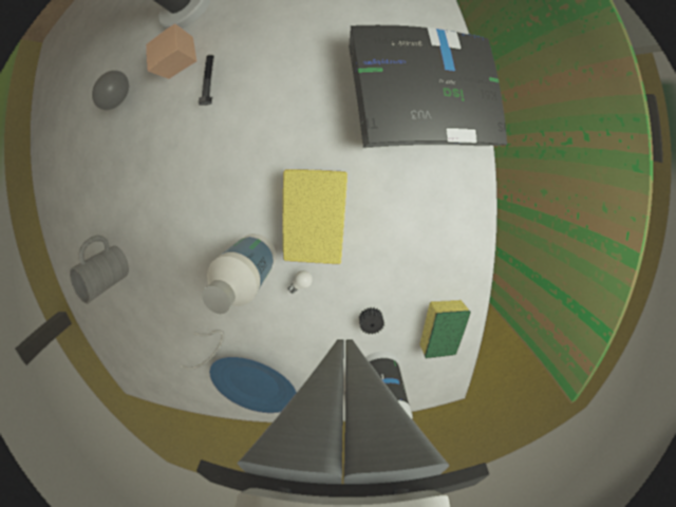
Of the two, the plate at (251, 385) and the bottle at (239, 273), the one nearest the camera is the bottle.
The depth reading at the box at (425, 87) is 18.6 cm.
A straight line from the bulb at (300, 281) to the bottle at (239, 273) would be 9.5 cm long.
